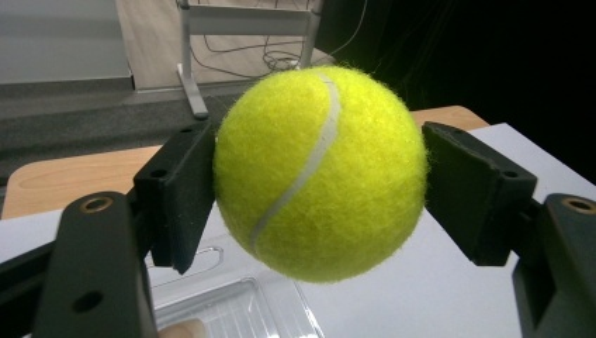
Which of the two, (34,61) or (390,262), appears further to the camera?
(34,61)

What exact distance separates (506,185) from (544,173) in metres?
0.574

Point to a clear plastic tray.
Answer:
(232, 304)

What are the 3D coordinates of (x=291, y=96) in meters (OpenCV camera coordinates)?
(-0.002, -0.018, 0.074)

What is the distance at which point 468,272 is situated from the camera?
1.087ft

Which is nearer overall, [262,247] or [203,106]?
[262,247]

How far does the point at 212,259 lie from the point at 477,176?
252mm

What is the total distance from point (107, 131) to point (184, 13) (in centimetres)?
68.4

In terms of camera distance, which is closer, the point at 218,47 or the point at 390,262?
the point at 390,262

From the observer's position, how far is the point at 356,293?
287 millimetres

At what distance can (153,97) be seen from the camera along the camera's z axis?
1573 millimetres

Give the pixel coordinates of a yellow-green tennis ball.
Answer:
(319, 172)

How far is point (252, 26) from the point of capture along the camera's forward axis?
1685 millimetres

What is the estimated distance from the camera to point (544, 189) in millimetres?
482

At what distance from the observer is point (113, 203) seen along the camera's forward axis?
2.85 inches

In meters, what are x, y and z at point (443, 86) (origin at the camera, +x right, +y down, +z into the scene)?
(0.693, -0.394, 1.447)

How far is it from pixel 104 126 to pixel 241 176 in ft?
5.046

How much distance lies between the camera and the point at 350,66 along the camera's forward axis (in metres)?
1.975

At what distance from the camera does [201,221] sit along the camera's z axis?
0.303ft
